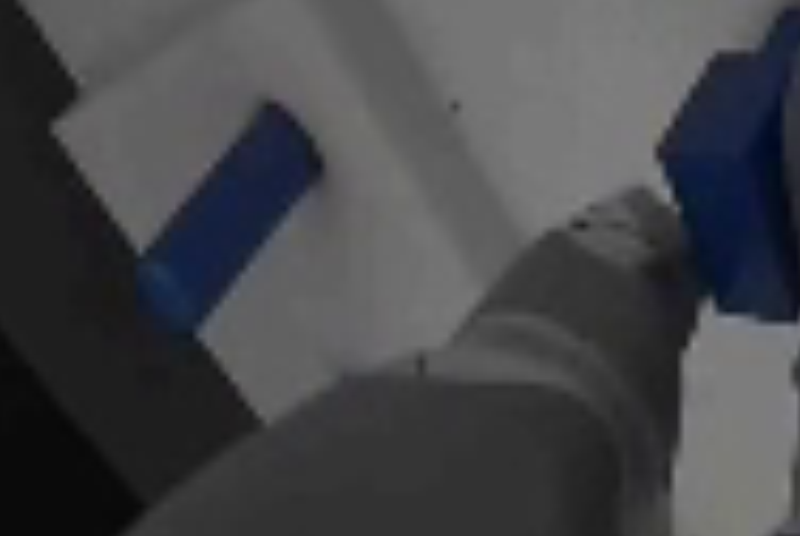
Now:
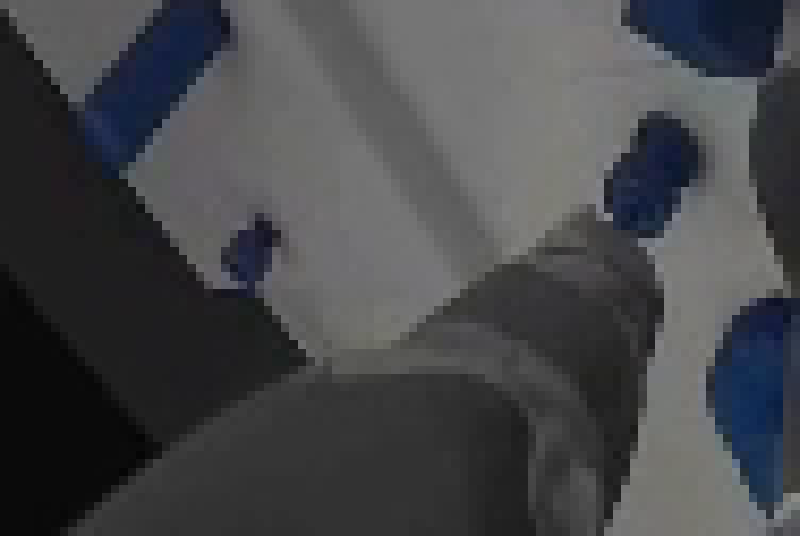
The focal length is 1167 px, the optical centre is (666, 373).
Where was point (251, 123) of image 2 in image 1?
[345, 277]
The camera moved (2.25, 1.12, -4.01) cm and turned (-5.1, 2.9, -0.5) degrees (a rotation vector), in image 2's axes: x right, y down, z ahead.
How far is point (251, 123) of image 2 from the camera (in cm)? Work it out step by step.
Same point in image 1: (345, 277)
Lens distortion: too large to triangulate
Depth ≈ 27.1 cm
